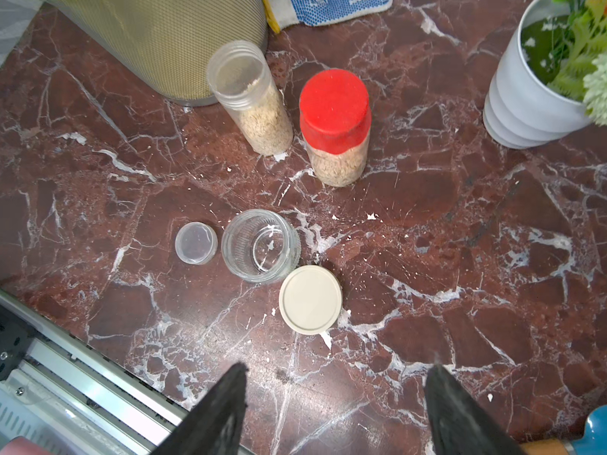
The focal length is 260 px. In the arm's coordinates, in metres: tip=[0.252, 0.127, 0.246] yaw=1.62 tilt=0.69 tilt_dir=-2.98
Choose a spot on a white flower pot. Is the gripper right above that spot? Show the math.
White flower pot: at (530, 116)
Where the gripper would land: (352, 315)
Error right in the picture: about 0.192 m
Error up in the picture: about 0.199 m
Picture right, in the arm's axes = (cos(yaw), sin(yaw)) = (cos(1.62), sin(1.62)) = (-0.049, 0.999)
Picture up, in the arm's axes = (-sin(yaw), cos(yaw)) = (-0.999, -0.049)
Move = error right * picture right + error up * picture up = 0.192 * (-0.049, 0.999) + 0.199 * (-0.999, -0.049) = (-0.208, 0.182) m
Goal = tip + move = (0.252, 0.127) + (-0.208, 0.182) = (0.044, 0.309) m
Length of the move = sqrt((-0.208)^2 + 0.182^2) = 0.276 m
Lined up (within 0.02 m)? 0.276 >= 0.02, so no
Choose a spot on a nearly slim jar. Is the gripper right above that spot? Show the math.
Nearly slim jar: at (260, 103)
Where the gripper would land: (352, 315)
Error right in the picture: about -0.096 m
Error up in the picture: about 0.212 m
Picture right, in the arm's axes = (cos(yaw), sin(yaw)) = (cos(1.62), sin(1.62)) = (-0.049, 0.999)
Picture up, in the arm's axes = (-sin(yaw), cos(yaw)) = (-0.999, -0.049)
Move = error right * picture right + error up * picture up = -0.096 * (-0.049, 0.999) + 0.212 * (-0.999, -0.049) = (-0.207, -0.106) m
Goal = tip + move = (0.252, 0.127) + (-0.207, -0.106) = (0.045, 0.021) m
Length of the move = sqrt((-0.207)^2 + (-0.106)^2) = 0.233 m
Lined up (within 0.02 m)? 0.233 >= 0.02, so no
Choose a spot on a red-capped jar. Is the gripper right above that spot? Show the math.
Red-capped jar: at (333, 98)
Where the gripper would land: (352, 315)
Error right in the picture: about -0.013 m
Error up in the picture: about 0.191 m
Picture right, in the arm's axes = (cos(yaw), sin(yaw)) = (cos(1.62), sin(1.62)) = (-0.049, 0.999)
Picture up, in the arm's axes = (-sin(yaw), cos(yaw)) = (-0.999, -0.049)
Move = error right * picture right + error up * picture up = -0.013 * (-0.049, 0.999) + 0.191 * (-0.999, -0.049) = (-0.190, -0.022) m
Goal = tip + move = (0.252, 0.127) + (-0.190, -0.022) = (0.062, 0.105) m
Length of the move = sqrt((-0.190)^2 + (-0.022)^2) = 0.191 m
Lined up (within 0.02 m)? 0.191 >= 0.02, so no
